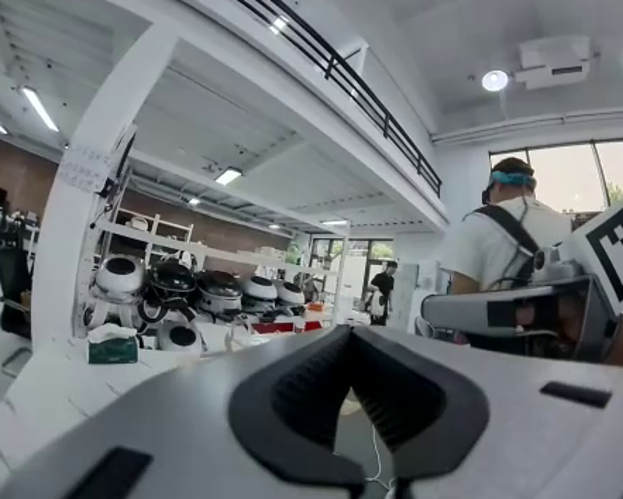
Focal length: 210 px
1. Would pixel (x=361, y=172) be more than 13 feet from the camera in this shot? Reply YES or NO.
NO
2. Straight-line distance, pixel (x=436, y=230) to pixel (x=361, y=172)? Give it in feet.
8.8 feet
3. Pixel (x=291, y=319) is how far from the camera? Give it in feet.
5.6 feet
4. For this image, determine the depth of pixel (x=444, y=137). Give it in feet.
13.2 feet
